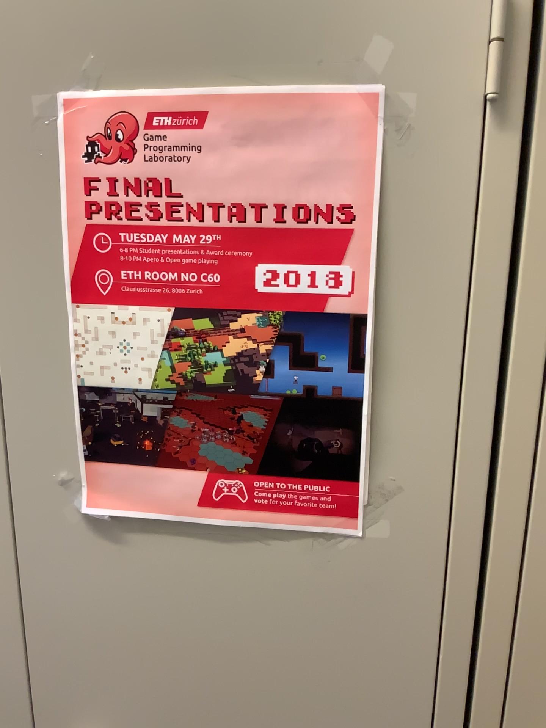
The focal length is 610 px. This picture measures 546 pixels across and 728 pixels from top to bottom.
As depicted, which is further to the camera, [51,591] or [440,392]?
[51,591]

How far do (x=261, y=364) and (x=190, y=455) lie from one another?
0.12m

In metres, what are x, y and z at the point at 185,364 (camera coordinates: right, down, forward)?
(-0.09, 0.01, 0.60)

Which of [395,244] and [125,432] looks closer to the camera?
[395,244]

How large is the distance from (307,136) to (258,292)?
145 mm

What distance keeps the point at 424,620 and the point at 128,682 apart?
0.35 meters

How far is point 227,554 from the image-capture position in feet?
2.12

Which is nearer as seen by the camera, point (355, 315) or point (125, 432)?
point (355, 315)

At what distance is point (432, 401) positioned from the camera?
0.57 metres

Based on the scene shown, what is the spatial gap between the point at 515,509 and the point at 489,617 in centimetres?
12

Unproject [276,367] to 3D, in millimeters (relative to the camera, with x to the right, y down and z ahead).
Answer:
(4, 10, 583)

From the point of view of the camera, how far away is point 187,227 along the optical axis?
1.86 feet

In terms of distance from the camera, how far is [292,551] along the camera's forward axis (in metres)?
0.63

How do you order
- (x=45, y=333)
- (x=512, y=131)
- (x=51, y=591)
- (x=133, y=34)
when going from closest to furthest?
(x=512, y=131) < (x=133, y=34) < (x=45, y=333) < (x=51, y=591)

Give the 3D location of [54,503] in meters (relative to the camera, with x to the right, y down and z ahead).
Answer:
(-0.24, 0.16, 0.67)

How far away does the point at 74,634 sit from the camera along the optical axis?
703 mm

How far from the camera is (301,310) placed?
567mm

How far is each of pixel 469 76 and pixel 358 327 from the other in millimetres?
230

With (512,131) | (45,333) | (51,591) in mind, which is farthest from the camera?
(51,591)

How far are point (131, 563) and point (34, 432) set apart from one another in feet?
0.58

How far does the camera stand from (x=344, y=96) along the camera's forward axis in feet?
1.73

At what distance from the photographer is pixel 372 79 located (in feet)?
1.71

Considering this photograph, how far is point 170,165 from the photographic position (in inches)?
21.9
